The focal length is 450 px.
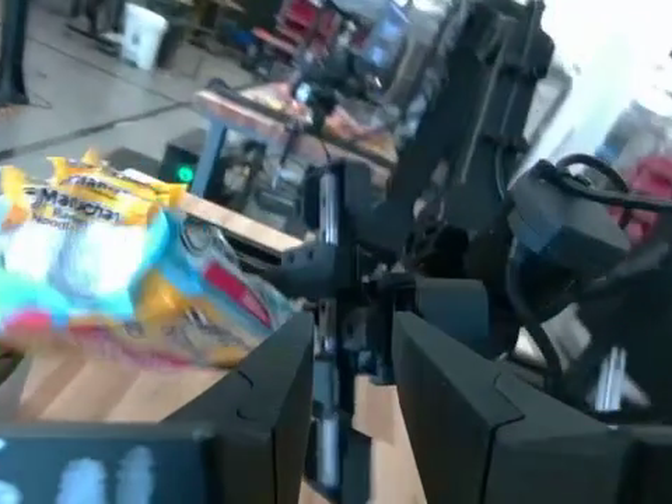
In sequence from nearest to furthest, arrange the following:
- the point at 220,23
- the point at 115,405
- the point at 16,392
the point at 16,392 < the point at 115,405 < the point at 220,23

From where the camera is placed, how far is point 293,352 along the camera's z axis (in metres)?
0.081

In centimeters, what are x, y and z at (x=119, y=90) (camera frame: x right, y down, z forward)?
(-199.2, -148.8, 408.4)

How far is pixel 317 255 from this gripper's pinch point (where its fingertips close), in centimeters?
13.4

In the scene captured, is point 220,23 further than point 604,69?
Yes

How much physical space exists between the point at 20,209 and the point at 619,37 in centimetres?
561.2

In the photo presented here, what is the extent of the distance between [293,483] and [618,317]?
675mm

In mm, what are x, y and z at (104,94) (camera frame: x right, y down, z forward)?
(-2009, -1365, 3837)

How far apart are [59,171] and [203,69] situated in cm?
565.2

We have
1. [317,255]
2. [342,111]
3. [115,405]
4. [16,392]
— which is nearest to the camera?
[317,255]

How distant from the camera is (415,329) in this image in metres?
0.096

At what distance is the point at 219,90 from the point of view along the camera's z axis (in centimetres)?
167.6

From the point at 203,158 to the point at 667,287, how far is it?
1.537 m

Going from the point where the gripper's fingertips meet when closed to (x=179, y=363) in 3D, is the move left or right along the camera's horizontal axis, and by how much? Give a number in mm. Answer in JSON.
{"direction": "left", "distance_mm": 83}

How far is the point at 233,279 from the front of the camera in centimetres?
21.4

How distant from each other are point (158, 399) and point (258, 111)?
139.8 centimetres

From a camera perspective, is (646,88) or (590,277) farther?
(646,88)

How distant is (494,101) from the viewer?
1.177 ft

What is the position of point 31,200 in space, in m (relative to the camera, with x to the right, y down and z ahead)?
(-0.276, -0.046, 0.398)

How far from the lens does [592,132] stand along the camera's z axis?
194.73 inches

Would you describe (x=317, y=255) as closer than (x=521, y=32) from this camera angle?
Yes

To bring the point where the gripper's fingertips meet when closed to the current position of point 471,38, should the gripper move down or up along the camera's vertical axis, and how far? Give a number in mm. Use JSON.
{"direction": "up", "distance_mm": 197}

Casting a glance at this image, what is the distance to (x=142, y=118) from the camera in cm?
374.1

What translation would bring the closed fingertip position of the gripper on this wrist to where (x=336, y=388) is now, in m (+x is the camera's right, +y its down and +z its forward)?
(-0.006, 0.050, 0.124)

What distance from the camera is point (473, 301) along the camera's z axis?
0.216m

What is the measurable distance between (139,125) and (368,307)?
3782mm

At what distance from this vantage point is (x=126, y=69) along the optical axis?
4.843 meters
